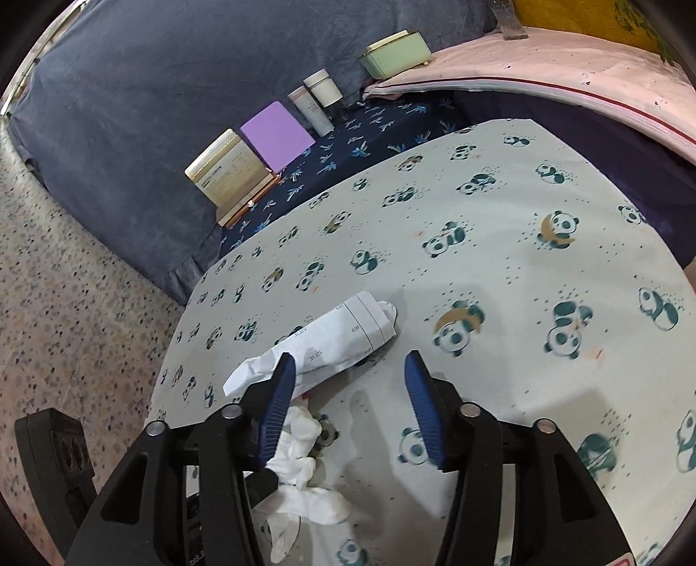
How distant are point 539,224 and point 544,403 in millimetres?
122

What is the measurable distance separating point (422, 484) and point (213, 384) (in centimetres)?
24.1

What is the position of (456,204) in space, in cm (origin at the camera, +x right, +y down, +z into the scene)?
(9.1, -7.5, 20.9)

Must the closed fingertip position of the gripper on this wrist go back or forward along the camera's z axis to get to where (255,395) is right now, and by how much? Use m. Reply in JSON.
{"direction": "back", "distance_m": 0.043}

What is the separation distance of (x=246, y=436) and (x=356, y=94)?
972 millimetres

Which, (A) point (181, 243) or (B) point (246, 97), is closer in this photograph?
(B) point (246, 97)

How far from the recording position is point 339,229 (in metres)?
0.291

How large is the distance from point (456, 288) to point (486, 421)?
11.0 cm

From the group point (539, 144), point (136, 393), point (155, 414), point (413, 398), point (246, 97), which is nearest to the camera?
point (413, 398)

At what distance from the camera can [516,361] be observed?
118mm

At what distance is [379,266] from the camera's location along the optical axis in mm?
220

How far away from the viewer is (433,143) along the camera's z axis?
0.985 feet

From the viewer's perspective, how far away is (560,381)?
0.097m

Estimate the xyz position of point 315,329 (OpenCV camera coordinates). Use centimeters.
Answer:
(-2.0, 2.2, 15.7)

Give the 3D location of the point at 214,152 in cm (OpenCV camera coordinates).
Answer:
(-42.7, -44.3, 68.8)

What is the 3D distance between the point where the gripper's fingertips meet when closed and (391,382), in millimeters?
39

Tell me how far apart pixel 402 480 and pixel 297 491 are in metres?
0.063

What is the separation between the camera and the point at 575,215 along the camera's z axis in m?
0.136

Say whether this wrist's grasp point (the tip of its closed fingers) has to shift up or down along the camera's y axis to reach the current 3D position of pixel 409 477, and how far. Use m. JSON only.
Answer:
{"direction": "down", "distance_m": 0.059}

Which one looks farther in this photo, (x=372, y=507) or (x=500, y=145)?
(x=500, y=145)

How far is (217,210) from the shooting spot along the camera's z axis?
75.4cm

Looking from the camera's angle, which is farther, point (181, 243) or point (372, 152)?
point (181, 243)

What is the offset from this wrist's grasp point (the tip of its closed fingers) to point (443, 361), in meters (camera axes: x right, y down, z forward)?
(0.052, 0.002, 0.015)

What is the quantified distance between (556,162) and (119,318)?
0.923 meters

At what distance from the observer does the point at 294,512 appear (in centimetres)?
11.8

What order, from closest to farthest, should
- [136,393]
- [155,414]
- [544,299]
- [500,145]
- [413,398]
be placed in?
[413,398] → [544,299] → [500,145] → [155,414] → [136,393]

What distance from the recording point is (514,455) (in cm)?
6.3
